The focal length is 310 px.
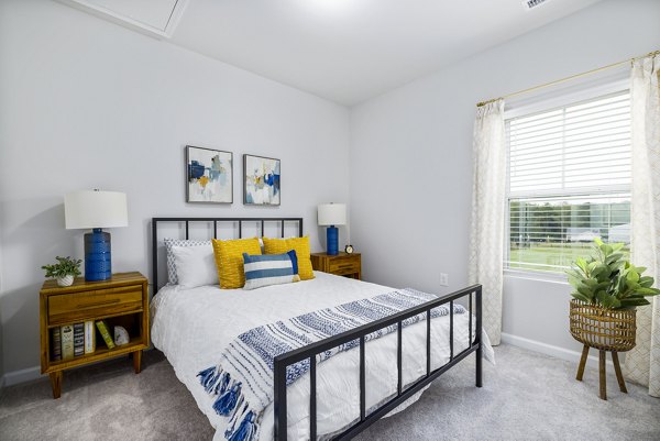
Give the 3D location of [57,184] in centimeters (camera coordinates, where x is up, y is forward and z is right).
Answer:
(27, 230, -204)

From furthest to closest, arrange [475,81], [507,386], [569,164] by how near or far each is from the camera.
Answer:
[475,81] > [569,164] > [507,386]

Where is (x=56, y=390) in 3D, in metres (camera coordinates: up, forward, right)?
(-1.11, 1.99, -1.78)

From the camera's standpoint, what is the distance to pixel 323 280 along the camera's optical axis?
2.83 metres

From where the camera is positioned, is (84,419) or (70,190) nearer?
(84,419)

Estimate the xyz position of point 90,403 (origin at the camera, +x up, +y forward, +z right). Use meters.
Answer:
(-1.16, 1.95, -1.52)

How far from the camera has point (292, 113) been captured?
146 inches

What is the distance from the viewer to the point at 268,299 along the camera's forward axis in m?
2.19

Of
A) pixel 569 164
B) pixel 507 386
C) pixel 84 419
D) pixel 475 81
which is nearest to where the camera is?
pixel 84 419

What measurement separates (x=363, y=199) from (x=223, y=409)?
3232mm

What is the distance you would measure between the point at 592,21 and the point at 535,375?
2.70 meters

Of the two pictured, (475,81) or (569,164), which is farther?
(475,81)

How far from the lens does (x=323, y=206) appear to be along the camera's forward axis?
147 inches

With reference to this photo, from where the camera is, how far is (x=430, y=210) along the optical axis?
3416mm

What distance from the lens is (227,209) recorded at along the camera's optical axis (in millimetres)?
3180

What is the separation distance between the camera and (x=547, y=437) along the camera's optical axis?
1.63 m

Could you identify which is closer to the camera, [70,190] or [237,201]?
[70,190]

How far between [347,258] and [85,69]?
9.81 feet

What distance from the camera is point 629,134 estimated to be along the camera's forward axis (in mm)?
2236

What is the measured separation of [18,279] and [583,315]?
13.0ft

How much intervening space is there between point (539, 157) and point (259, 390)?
2888mm

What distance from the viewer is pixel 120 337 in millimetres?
2273

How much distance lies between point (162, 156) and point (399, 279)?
287 centimetres
